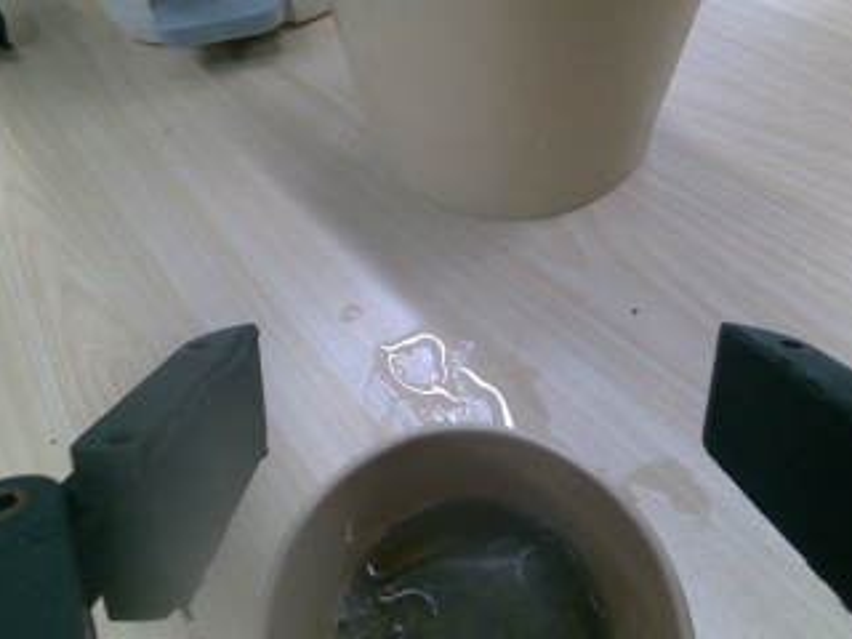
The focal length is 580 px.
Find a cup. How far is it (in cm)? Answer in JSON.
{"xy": [509, 86], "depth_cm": 18.9}
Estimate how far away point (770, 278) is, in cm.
22.3
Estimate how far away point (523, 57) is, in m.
0.18
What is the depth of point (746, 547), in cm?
17.6
